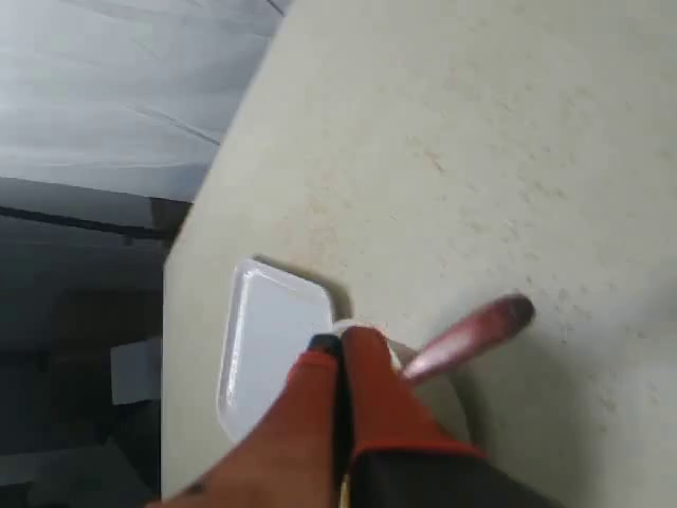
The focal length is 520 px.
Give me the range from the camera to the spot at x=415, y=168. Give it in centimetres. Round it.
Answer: 34
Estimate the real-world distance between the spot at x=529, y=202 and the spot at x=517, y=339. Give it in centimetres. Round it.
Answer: 7
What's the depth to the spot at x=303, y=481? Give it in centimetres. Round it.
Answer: 6
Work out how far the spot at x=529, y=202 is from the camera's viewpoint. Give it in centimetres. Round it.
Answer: 25
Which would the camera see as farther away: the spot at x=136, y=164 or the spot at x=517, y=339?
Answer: spot at x=136, y=164
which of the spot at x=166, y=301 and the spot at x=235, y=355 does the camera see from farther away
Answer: spot at x=166, y=301
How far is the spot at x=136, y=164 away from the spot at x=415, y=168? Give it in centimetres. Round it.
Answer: 79
